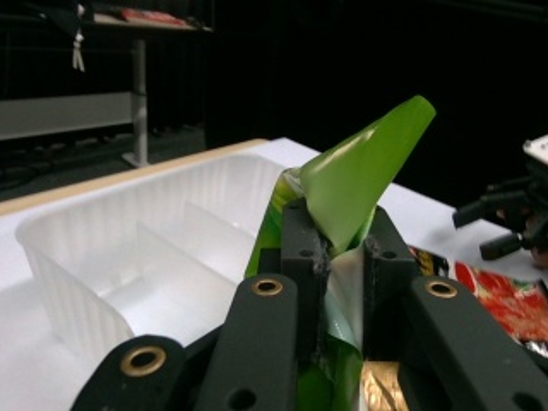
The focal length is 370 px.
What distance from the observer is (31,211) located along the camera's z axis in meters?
0.42

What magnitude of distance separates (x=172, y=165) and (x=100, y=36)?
72.0 centimetres

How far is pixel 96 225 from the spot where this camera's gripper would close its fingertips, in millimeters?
241

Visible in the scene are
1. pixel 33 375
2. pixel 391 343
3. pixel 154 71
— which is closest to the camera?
pixel 391 343

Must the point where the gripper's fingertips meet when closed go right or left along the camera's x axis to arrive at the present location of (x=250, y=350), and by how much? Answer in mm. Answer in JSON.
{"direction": "left", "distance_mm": 20}

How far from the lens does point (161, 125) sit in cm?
233.3

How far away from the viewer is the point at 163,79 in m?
2.19

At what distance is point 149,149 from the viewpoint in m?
2.14

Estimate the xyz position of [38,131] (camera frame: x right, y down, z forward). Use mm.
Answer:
(-968, -308, 1591)

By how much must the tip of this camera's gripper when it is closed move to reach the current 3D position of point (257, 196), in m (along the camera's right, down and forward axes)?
(-0.034, -0.018, 0.307)

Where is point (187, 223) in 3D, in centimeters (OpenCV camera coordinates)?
(-8.4, 1.8, 37.2)

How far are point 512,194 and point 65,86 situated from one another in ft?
5.98

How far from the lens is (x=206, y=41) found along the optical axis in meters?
1.39

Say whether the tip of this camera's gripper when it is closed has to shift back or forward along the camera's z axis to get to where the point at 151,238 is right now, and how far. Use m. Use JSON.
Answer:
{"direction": "forward", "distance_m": 0.203}

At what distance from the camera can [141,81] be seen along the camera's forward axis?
5.717 feet

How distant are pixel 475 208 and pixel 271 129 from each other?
1344 mm

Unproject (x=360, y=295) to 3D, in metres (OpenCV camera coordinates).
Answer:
(0.019, 0.020, 0.081)

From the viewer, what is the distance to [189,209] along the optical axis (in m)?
0.36

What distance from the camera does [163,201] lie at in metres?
0.35

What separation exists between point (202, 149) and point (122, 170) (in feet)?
1.66

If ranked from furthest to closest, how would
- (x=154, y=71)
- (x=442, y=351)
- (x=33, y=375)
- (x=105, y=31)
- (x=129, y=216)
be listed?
(x=154, y=71) → (x=105, y=31) → (x=129, y=216) → (x=33, y=375) → (x=442, y=351)

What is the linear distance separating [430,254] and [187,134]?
2187mm

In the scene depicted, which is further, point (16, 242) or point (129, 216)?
point (16, 242)

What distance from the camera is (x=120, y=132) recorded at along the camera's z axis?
2184mm

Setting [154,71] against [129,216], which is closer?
[129,216]

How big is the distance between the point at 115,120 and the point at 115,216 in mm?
1677
